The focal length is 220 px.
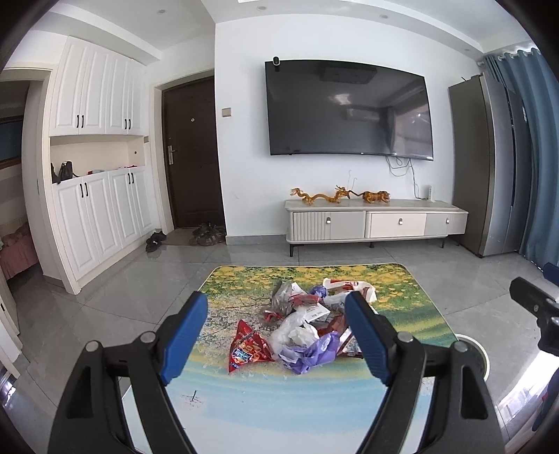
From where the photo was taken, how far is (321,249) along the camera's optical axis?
185.8cm

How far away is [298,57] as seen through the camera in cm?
145.1

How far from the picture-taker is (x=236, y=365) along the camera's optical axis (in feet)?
0.953

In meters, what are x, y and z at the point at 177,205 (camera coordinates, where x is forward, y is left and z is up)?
(2.647, 1.332, 0.407)

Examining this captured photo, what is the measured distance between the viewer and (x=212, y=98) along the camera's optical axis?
7.061 ft

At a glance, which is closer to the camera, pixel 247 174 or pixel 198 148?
pixel 247 174

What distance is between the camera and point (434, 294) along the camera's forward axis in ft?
3.494

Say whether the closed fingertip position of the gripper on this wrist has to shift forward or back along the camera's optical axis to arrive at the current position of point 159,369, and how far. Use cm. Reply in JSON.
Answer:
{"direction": "back", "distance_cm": 7.4}

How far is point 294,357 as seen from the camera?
0.913ft

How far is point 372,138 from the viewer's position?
1599mm

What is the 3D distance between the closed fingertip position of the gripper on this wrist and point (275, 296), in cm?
30.0

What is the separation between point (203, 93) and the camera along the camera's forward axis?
2.138m

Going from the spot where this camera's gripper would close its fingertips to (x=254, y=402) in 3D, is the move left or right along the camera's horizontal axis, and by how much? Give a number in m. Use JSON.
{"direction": "left", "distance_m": 0.031}

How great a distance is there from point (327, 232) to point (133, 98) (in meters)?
2.678

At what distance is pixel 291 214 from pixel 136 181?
73.70 inches

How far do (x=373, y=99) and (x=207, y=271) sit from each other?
6.681ft

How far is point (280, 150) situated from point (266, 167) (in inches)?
8.14

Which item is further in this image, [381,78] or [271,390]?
[381,78]

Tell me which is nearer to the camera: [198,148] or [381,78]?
[381,78]

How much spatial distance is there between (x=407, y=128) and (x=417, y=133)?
0.114 metres

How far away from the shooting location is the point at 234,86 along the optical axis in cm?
159.3

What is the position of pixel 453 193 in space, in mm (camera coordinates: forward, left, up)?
(1722, -1938, 462)

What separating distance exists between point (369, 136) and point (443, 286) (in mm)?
1347

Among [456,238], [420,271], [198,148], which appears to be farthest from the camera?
[198,148]

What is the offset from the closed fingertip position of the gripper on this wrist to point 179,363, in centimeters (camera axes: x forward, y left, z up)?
(-6.3, 3.8, -1.5)

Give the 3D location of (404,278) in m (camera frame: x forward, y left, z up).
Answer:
(0.515, -0.357, -0.119)

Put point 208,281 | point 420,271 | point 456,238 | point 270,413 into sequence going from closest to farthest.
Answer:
point 270,413
point 208,281
point 420,271
point 456,238
